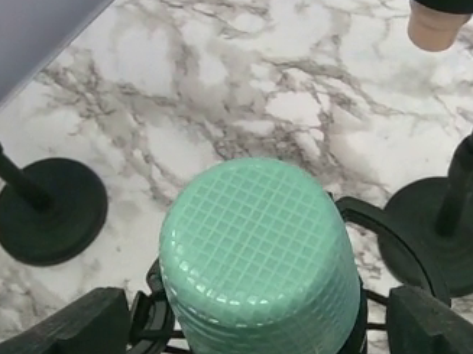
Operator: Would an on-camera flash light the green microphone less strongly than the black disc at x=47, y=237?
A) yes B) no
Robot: B)
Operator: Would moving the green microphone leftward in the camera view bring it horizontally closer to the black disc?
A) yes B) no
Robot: A)
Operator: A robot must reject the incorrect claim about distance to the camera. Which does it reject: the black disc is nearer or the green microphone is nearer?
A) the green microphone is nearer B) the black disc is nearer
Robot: B)
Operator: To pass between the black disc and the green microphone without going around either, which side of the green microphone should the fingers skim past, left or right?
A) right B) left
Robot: B)
